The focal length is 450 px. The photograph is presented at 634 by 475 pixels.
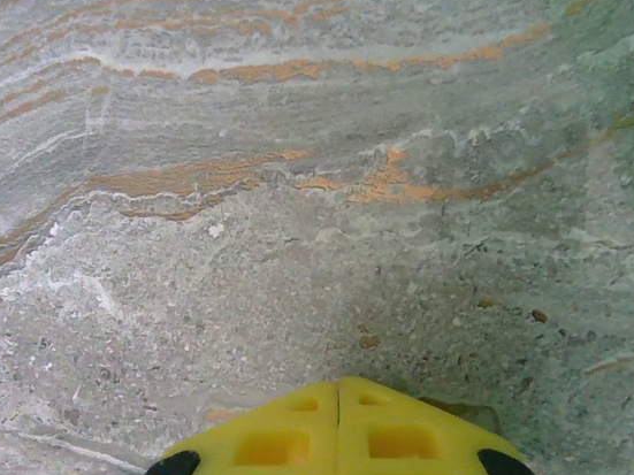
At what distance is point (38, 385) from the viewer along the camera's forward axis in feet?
0.430

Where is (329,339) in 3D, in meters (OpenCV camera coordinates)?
(0.003, 0.022, 0.096)

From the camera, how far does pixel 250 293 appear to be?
0.101m

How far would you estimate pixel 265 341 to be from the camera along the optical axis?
10.2cm

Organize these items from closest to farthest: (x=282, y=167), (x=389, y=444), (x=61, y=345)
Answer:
(x=389, y=444), (x=282, y=167), (x=61, y=345)

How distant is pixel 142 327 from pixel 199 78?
62 millimetres

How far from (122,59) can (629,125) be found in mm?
104

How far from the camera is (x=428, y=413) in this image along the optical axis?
7.4 cm

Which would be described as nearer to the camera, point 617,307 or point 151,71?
point 617,307

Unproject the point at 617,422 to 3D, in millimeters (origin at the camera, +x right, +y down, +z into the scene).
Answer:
(54, 33, 79)

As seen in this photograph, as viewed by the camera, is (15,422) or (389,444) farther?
(15,422)

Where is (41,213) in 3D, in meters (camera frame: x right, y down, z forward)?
(-0.073, -0.006, 0.120)

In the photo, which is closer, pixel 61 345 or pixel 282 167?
pixel 282 167

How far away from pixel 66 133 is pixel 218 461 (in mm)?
91

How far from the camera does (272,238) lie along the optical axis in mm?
97

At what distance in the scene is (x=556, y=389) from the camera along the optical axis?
0.081 meters

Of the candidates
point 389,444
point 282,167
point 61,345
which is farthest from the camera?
point 61,345

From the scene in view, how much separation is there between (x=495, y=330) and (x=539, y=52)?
0.050 meters

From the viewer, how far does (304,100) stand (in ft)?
0.296

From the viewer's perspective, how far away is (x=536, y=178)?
0.254 ft

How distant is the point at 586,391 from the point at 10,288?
14.5 cm

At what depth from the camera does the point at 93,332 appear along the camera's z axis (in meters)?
0.120

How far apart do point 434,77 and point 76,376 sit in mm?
119
